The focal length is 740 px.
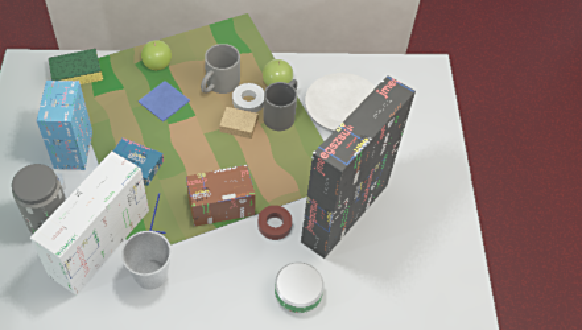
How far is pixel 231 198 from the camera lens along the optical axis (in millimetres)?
1324

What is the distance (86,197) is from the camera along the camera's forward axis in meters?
1.22

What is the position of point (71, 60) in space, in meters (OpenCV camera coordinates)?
(-0.471, -0.226, 1.547)

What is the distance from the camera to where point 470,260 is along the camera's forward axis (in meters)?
1.37

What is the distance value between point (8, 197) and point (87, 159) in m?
0.17

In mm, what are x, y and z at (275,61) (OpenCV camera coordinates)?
(-34, -216, 1538)

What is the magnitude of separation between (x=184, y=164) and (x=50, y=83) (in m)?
0.30

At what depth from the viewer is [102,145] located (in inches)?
57.58

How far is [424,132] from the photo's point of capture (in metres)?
1.53

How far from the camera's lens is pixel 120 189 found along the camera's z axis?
1.24 metres

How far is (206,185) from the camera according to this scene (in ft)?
4.39

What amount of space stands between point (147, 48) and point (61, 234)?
20.44 inches

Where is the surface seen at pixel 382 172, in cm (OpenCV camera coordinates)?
(16.1, 1.3, 134.3)

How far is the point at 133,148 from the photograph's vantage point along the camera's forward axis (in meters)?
1.43

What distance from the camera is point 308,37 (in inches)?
82.31

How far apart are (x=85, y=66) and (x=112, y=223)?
1.416 ft
